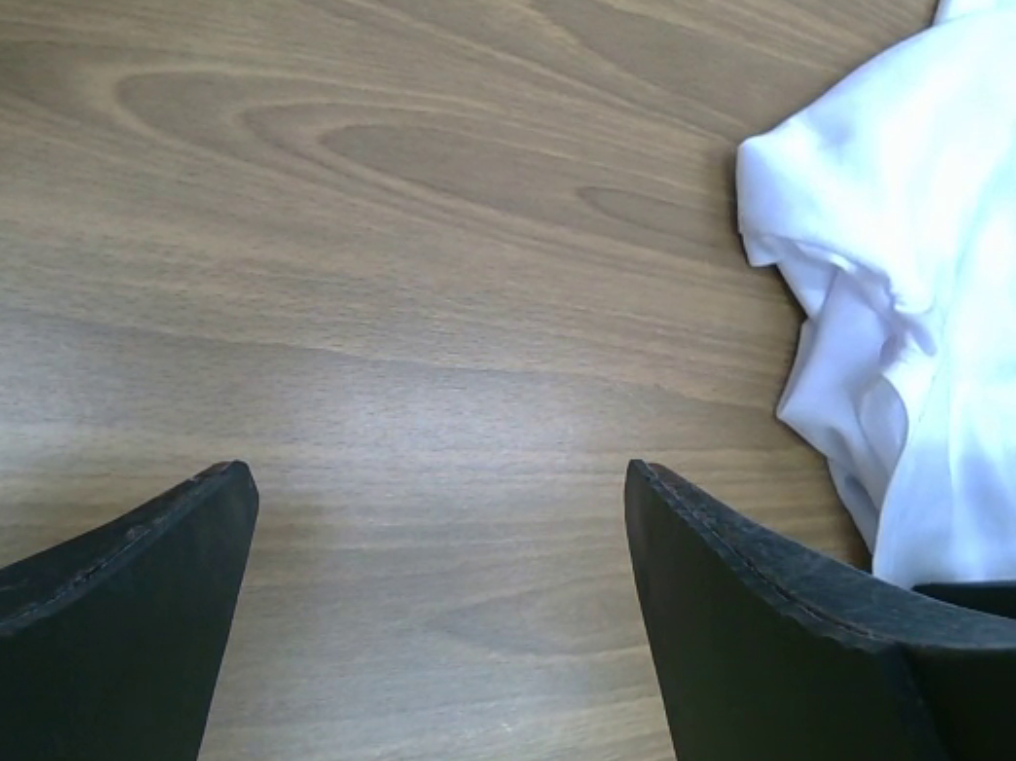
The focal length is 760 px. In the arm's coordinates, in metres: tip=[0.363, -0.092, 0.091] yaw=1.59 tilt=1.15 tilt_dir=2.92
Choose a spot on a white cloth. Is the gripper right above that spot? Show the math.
White cloth: at (915, 203)
Spot straight below the gripper: (322, 499)
Error right in the image ≈ 0.235 m
Error up in the image ≈ 0.124 m
Image right, in the arm's axes = (cos(yaw), sin(yaw)) = (cos(1.59), sin(1.59)) = (-0.019, 1.000)
Image up, in the arm's axes = (-sin(yaw), cos(yaw)) = (-1.000, -0.019)
Move = error right * image right + error up * image up = 0.235 * (-0.019, 1.000) + 0.124 * (-1.000, -0.019) = (-0.128, 0.233) m
New position = tip + move = (0.363, -0.092) + (-0.128, 0.233) = (0.235, 0.141) m
Length of the move = sqrt((-0.128)^2 + 0.233^2) = 0.266 m
Lined up (within 0.02 m)? 0.266 >= 0.02, so no
